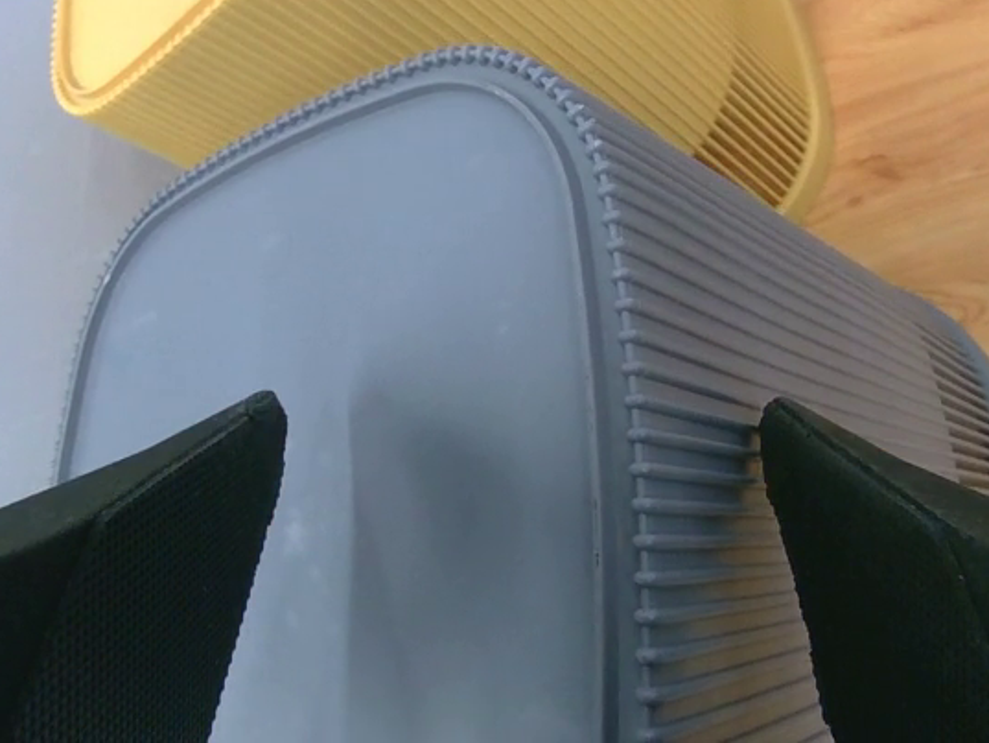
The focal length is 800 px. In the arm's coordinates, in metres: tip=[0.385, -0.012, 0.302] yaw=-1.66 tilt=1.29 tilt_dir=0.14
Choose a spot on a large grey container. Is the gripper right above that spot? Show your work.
Large grey container: at (523, 310)
Going straight down, the gripper lands at: (520, 407)
Error right in the picture ≈ 0.010 m
Error up in the picture ≈ 0.014 m
Picture right, in the arm's axes = (cos(yaw), sin(yaw)) = (cos(-1.66), sin(-1.66)) = (-0.089, -0.996)
Picture up, in the arm's axes = (-sin(yaw), cos(yaw)) = (0.996, -0.089)
Move = error right * picture right + error up * picture up = 0.010 * (-0.089, -0.996) + 0.014 * (0.996, -0.089) = (0.013, -0.011) m
Goal = tip + move = (0.385, -0.012) + (0.013, -0.011) = (0.398, -0.023) m
Length of the move = sqrt(0.013^2 + (-0.011)^2) = 0.017 m
Lined up (within 0.02 m)? 0.017 < 0.02, so yes
